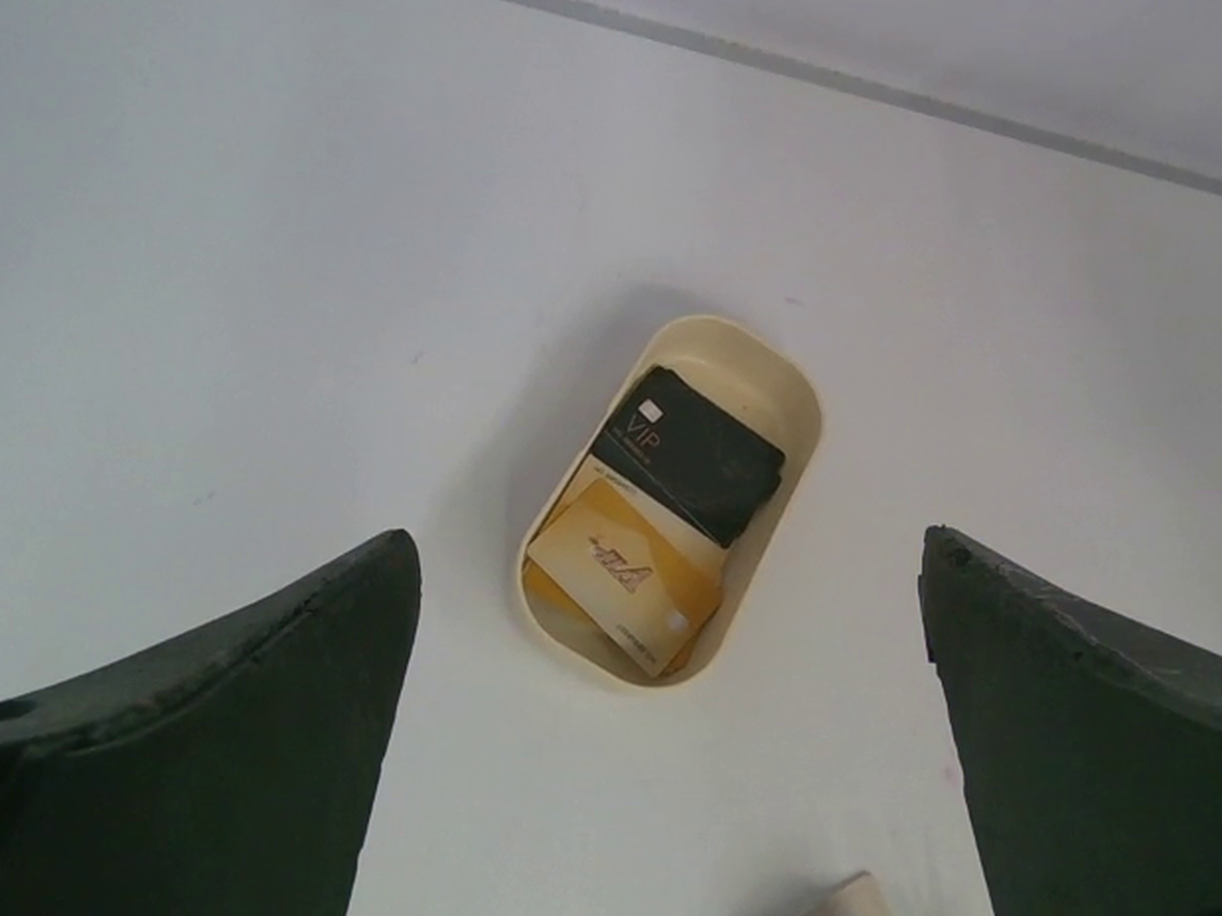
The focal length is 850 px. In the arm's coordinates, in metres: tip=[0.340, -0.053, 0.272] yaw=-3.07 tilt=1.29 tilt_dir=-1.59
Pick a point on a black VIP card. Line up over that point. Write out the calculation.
Black VIP card: at (676, 443)
Where the gripper would land: (498, 703)
Gap right in the picture ≈ 0.081 m
Gap up in the picture ≈ 0.131 m
Picture right, in the arm's axes = (cos(yaw), sin(yaw)) = (cos(-3.07), sin(-3.07)) = (-0.997, -0.072)
Picture up, in the arm's axes = (-sin(yaw), cos(yaw)) = (0.072, -0.997)
Move = gap right * picture right + gap up * picture up = 0.081 * (-0.997, -0.072) + 0.131 * (0.072, -0.997) = (-0.071, -0.136) m
New position = tip + move = (0.340, -0.053) + (-0.071, -0.136) = (0.269, -0.189) m
Distance to move = sqrt((-0.071)^2 + (-0.136)^2) = 0.153 m
Lined up already (within 0.02 m)? 0.153 >= 0.02, so no
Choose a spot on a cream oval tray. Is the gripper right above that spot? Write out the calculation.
Cream oval tray: at (705, 348)
Where the gripper would land: (498, 703)
Gap right in the picture ≈ 0.095 m
Gap up in the picture ≈ 0.185 m
Picture right, in the arm's axes = (cos(yaw), sin(yaw)) = (cos(-3.07), sin(-3.07)) = (-0.997, -0.072)
Picture up, in the arm's axes = (-sin(yaw), cos(yaw)) = (0.072, -0.997)
Move = gap right * picture right + gap up * picture up = 0.095 * (-0.997, -0.072) + 0.185 * (0.072, -0.997) = (-0.081, -0.191) m
New position = tip + move = (0.340, -0.053) + (-0.081, -0.191) = (0.259, -0.244) m
Distance to move = sqrt((-0.081)^2 + (-0.191)^2) = 0.207 m
Lined up (within 0.02 m)? 0.207 >= 0.02, so no
